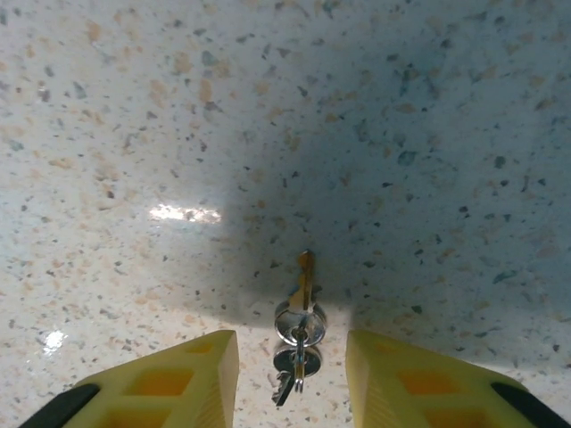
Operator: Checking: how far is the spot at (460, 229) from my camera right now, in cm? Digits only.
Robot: 7.6
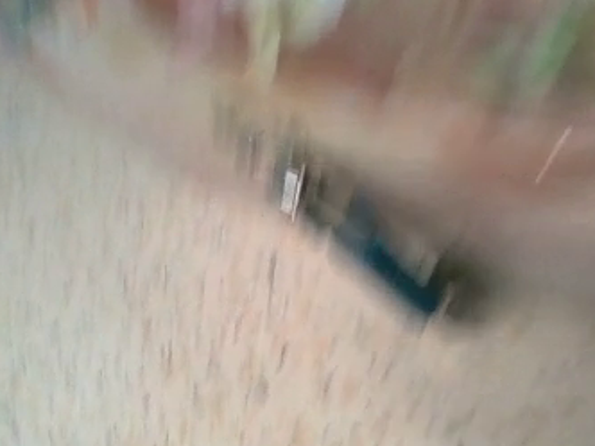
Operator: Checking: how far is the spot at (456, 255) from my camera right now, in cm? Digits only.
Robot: 18.7
